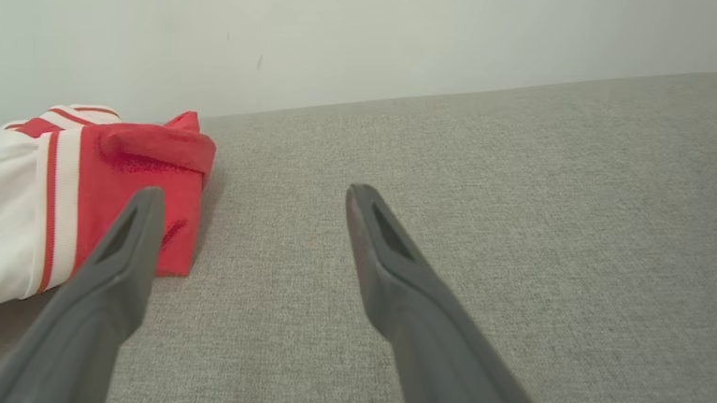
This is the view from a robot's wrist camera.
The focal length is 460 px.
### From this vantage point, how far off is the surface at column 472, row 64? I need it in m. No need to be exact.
about 0.57 m

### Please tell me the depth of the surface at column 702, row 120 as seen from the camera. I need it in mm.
about 350 mm

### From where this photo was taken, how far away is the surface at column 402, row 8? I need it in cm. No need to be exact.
about 53 cm

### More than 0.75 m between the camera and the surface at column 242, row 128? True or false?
false

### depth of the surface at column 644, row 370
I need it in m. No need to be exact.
about 0.19 m

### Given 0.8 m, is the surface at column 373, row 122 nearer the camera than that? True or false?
true

